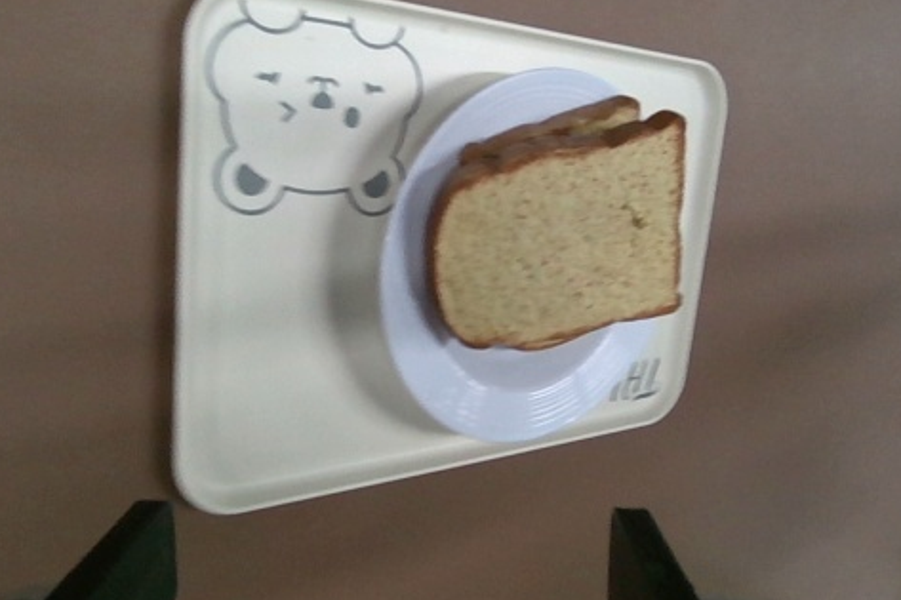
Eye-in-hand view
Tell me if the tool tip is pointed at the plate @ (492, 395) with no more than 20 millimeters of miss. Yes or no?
no
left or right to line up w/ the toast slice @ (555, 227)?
right
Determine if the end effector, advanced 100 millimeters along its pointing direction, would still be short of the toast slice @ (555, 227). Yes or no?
yes
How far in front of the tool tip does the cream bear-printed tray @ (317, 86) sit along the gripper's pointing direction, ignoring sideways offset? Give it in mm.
about 219 millimeters
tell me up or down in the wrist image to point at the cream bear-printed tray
up
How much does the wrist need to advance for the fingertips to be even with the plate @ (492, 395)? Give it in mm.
about 282 millimeters
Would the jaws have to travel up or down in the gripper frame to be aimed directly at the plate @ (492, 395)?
down
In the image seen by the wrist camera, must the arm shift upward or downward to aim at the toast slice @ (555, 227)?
up
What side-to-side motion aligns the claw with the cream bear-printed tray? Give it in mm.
52 millimeters to the left
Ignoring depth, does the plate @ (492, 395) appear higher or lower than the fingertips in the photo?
higher
